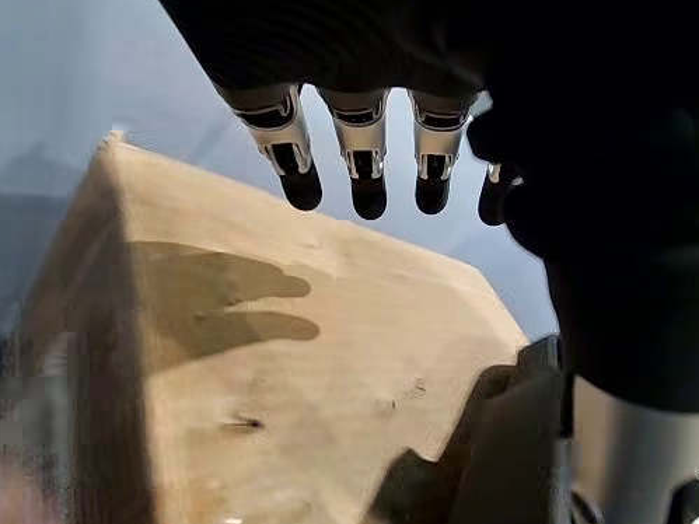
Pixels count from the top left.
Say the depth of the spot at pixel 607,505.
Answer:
about 6.3 centimeters
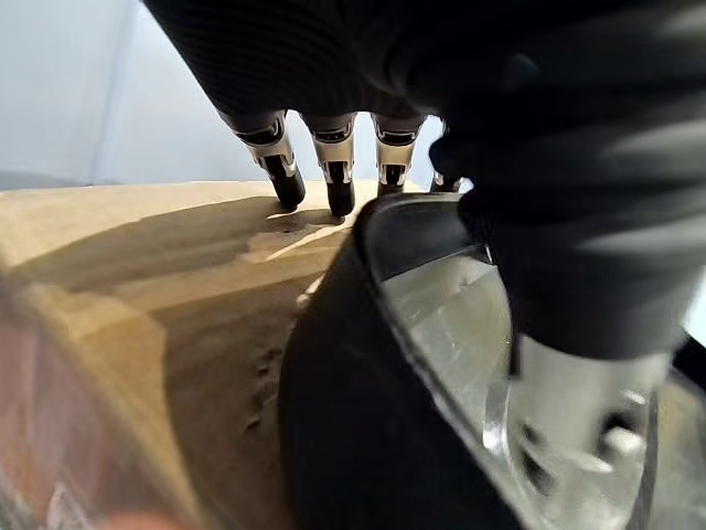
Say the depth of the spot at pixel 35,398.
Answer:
about 9.5 centimeters
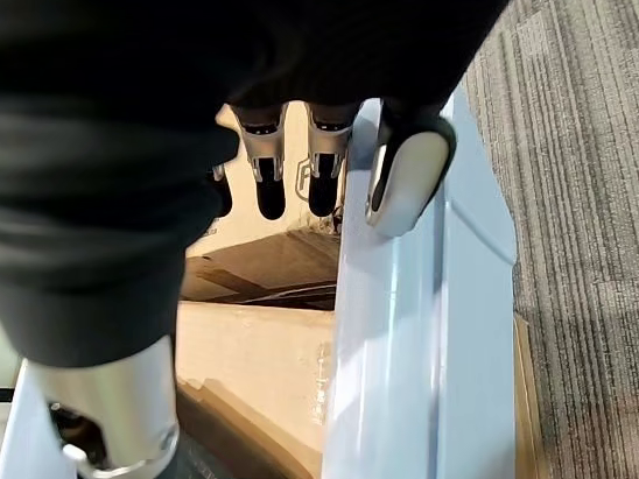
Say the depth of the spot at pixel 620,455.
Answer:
about 44.2 centimeters
